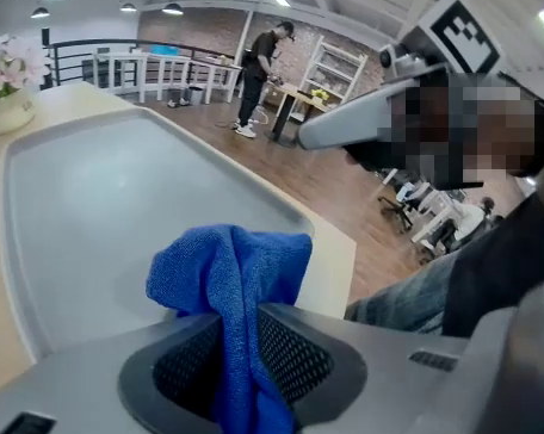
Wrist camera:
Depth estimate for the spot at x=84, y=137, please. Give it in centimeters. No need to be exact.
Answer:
I'd say 17 cm.
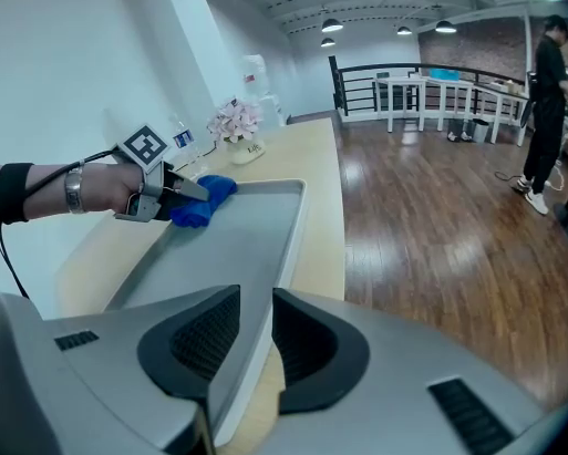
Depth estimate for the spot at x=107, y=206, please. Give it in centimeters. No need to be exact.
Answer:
I'd say 17 cm.
